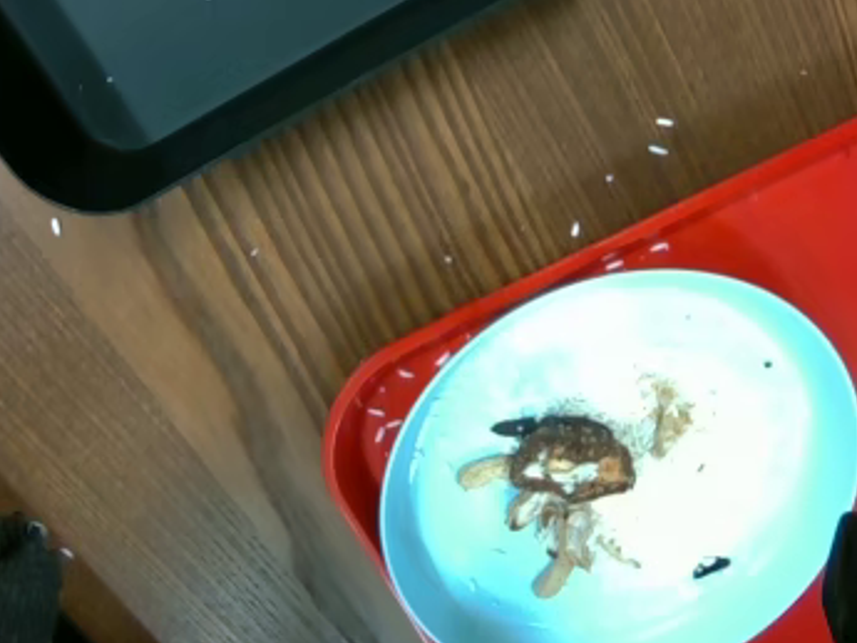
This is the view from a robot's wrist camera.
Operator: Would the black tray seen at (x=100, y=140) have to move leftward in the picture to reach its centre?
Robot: no
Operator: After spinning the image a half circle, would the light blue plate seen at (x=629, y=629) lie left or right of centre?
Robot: left
